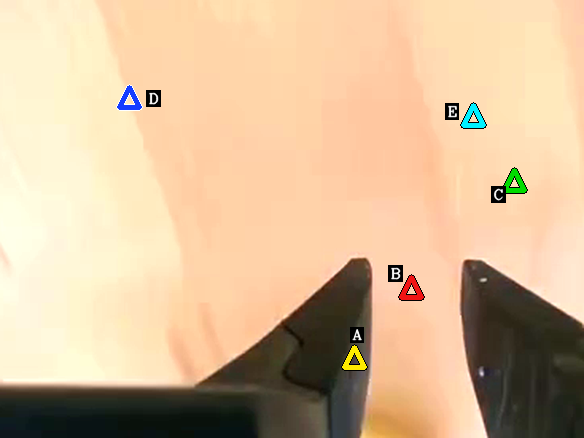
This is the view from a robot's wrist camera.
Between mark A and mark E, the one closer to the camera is mark A.
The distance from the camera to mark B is 17.7 cm.
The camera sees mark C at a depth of 16.0 cm.
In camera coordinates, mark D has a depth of 18.3 cm.
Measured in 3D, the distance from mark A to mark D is 14.1 cm.
